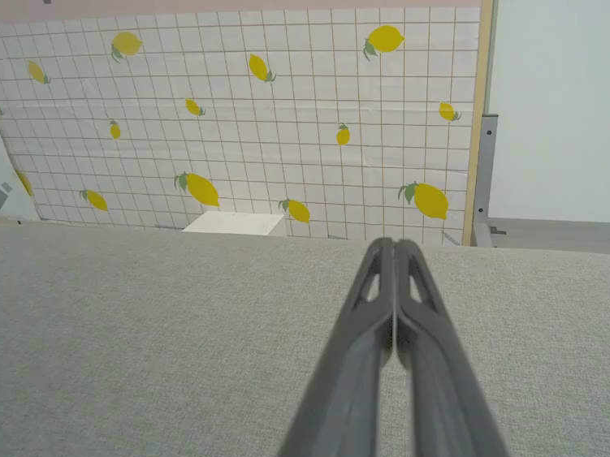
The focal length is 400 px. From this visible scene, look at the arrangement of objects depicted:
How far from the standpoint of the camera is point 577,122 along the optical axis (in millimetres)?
876

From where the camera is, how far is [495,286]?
0.331 meters

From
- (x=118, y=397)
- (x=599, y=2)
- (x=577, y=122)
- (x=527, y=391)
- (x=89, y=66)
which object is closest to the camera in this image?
(x=527, y=391)

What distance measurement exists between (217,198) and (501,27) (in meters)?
0.817

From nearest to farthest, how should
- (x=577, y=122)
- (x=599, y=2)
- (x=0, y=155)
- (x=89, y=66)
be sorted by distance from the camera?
1. (x=599, y=2)
2. (x=577, y=122)
3. (x=89, y=66)
4. (x=0, y=155)

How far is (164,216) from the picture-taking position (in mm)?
1180

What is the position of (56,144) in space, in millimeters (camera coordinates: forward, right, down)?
(1173, -654, -227)

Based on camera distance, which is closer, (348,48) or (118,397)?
(118,397)

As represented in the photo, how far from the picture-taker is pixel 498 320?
28.9 centimetres

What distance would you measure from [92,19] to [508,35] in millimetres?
953

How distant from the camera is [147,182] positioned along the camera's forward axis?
3.735 feet

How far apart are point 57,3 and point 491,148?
1.070m

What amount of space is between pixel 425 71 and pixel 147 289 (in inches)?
25.74

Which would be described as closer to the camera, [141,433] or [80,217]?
[141,433]

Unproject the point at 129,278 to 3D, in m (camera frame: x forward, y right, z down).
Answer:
(0.427, -0.168, 0.048)

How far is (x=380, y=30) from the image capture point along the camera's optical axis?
30.22 inches

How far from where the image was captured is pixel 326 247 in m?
0.432

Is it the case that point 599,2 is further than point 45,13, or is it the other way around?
point 45,13

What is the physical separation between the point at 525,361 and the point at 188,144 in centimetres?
95.0

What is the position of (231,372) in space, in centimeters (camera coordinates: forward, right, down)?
(28.4, -4.8, 9.7)

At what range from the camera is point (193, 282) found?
405 mm

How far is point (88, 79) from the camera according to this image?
104.4 centimetres

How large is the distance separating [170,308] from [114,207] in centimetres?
95.3
